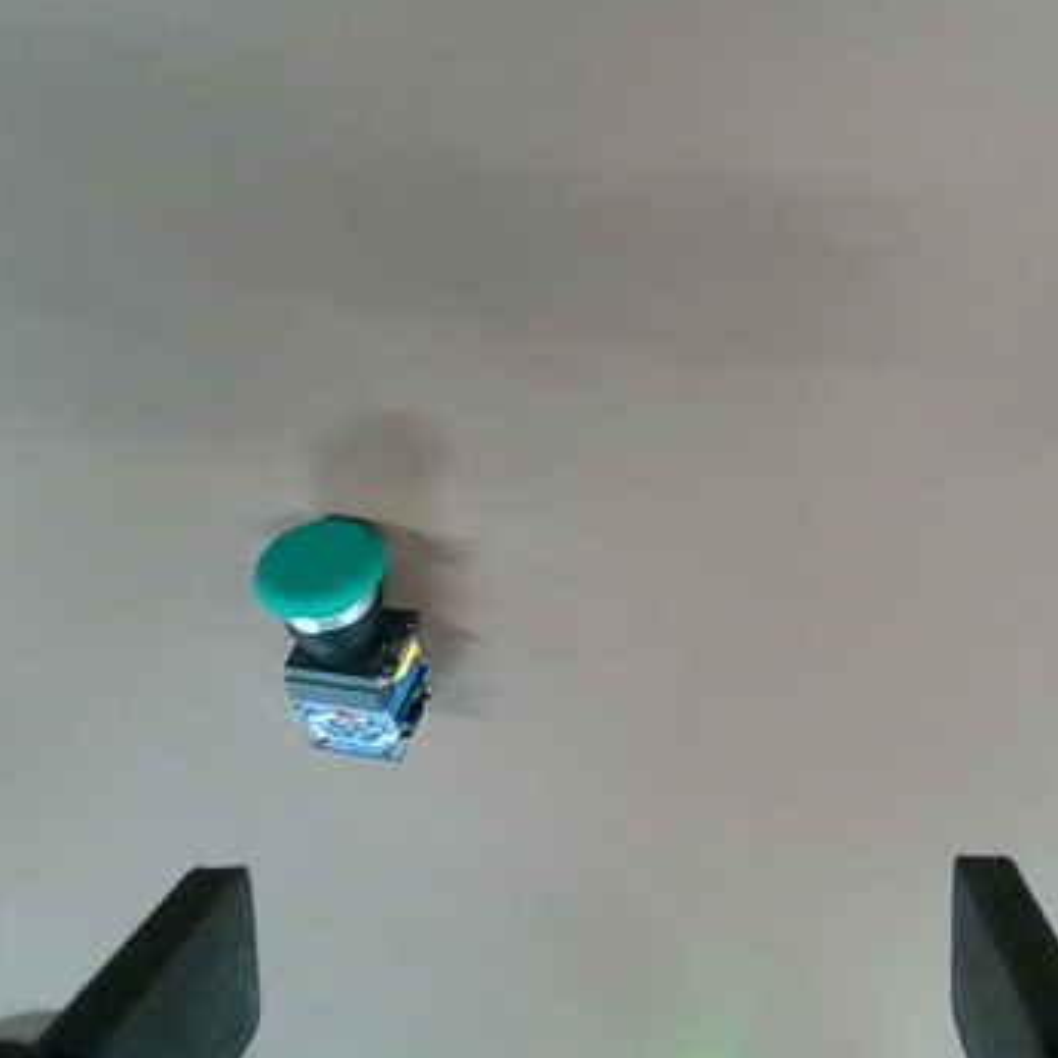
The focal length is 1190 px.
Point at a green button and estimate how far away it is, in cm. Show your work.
Location: (319, 567)
Edge pixels: (262, 598), (379, 540)
Size in pixels = √((379 - 262)² + (598 - 540)²) = 131 px
True size ≈ 3.7 cm
Distance from the camera = focal length · true size / size in pixels = 1190 · 3.7 / 131 = 33.6 cm
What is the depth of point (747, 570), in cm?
33.9
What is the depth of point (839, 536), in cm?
32.4
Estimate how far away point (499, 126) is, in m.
0.274
